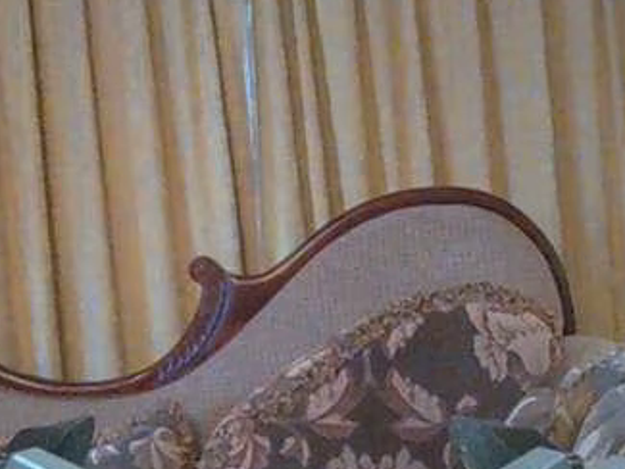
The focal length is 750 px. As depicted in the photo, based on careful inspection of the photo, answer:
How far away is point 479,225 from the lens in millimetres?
1721

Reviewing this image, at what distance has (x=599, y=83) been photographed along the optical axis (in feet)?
7.674

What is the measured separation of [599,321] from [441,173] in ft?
2.139

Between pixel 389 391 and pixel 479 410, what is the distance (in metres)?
0.166

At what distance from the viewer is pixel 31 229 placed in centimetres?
218.4

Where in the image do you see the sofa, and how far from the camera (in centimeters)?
(266, 370), 163.5 centimeters

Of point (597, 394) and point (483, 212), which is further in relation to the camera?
point (483, 212)

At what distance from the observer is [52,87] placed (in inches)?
86.53

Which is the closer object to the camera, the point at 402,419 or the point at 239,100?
the point at 402,419

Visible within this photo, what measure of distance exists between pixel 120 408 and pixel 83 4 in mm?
1244

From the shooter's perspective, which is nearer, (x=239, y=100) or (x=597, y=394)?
(x=597, y=394)

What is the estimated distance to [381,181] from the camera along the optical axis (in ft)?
7.541

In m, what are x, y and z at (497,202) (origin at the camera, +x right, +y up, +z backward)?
(0.413, 0.070, -1.753)

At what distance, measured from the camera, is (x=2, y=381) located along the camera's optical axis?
1.668 m

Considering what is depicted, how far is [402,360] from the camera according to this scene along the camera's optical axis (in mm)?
1444

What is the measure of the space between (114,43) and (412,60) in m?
0.891

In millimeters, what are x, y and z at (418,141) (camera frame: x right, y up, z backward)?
(311, 277, -2302)

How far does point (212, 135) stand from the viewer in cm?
221.2
